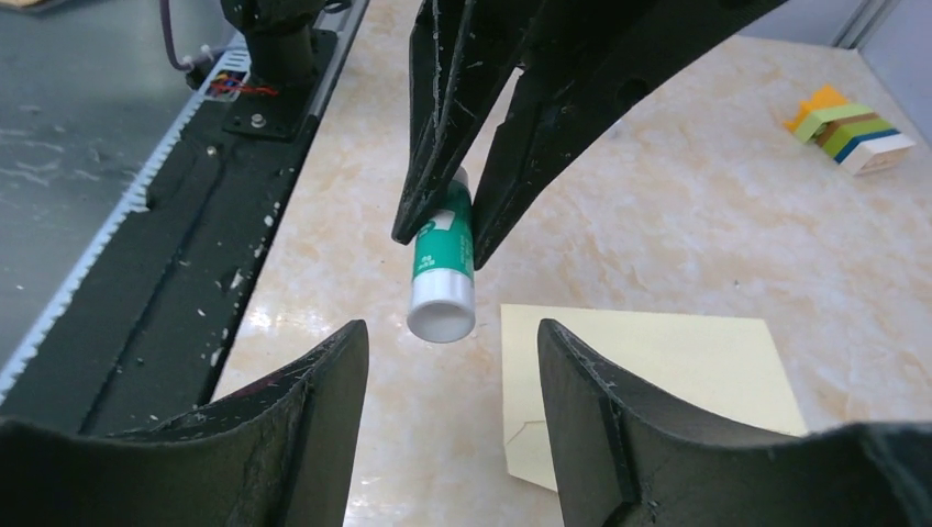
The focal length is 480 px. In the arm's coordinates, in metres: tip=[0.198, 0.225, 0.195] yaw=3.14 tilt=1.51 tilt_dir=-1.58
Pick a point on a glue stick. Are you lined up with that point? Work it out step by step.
Glue stick: at (441, 313)
Going straight down, the gripper lands at: (453, 332)
Offset right in the picture: about -0.006 m
Offset up in the picture: about -0.004 m
Picture right, in the arm's axes = (cos(yaw), sin(yaw)) = (cos(3.14), sin(3.14)) = (-1.000, 0.002)
Picture up, in the arm's axes = (-sin(yaw), cos(yaw)) = (-0.002, -1.000)
Move = offset right * picture right + offset up * picture up = -0.006 * (-1.000, 0.002) + (-0.004) * (-0.002, -1.000) = (0.006, 0.004) m
Goal = tip + move = (0.198, 0.225) + (0.006, 0.004) = (0.204, 0.229) m
Length of the move = sqrt(0.006^2 + 0.004^2) = 0.007 m
Lined up (within 0.02 m)? 0.007 < 0.02, so yes
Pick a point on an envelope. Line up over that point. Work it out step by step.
Envelope: at (707, 357)
Going straight down, the gripper lands at: (453, 332)
Offset right in the picture: about 0.215 m
Offset up in the picture: about 0.088 m (measured parallel to the ground, though from here the point appears below the landing spot)
Picture right, in the arm's axes = (cos(yaw), sin(yaw)) = (cos(3.14), sin(3.14)) = (-1.000, 0.002)
Picture up, in the arm's axes = (-sin(yaw), cos(yaw)) = (-0.002, -1.000)
Move = offset right * picture right + offset up * picture up = 0.215 * (-1.000, 0.002) + 0.088 * (-0.002, -1.000) = (-0.215, -0.088) m
Goal = tip + move = (0.198, 0.225) + (-0.215, -0.088) = (-0.017, 0.137) m
Length of the move = sqrt((-0.215)^2 + (-0.088)^2) = 0.232 m
Lined up before the move (within 0.02 m)? 0.232 >= 0.02, so no
